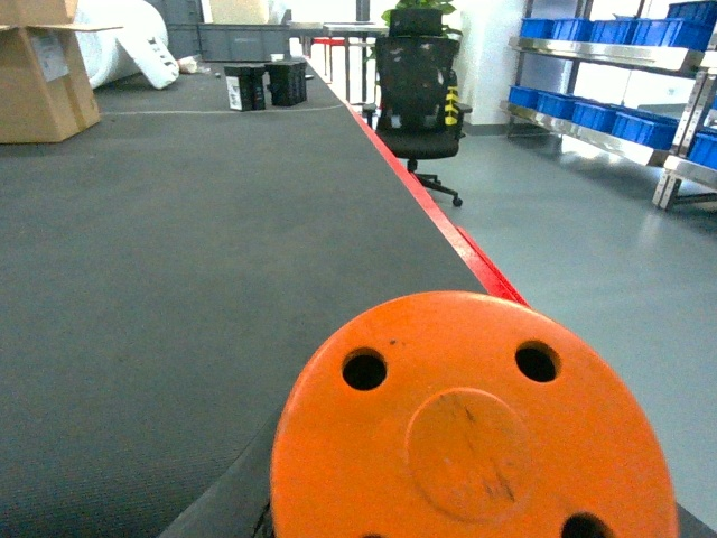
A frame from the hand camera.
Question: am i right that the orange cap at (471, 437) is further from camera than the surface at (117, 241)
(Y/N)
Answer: N.

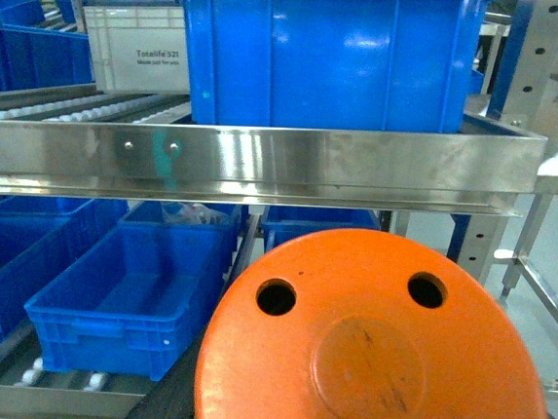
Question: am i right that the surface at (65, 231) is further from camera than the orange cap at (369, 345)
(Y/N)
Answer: Y.

